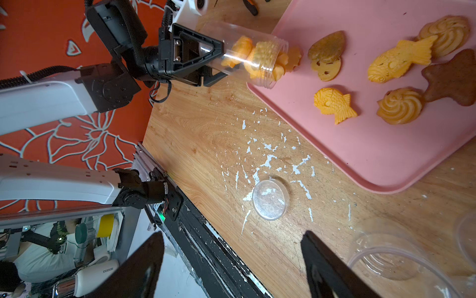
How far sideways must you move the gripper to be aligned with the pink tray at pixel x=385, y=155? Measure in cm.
Right: 19.1 cm.

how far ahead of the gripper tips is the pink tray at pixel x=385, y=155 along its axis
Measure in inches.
4.8 in.

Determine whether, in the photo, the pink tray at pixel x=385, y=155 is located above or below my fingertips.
Above.

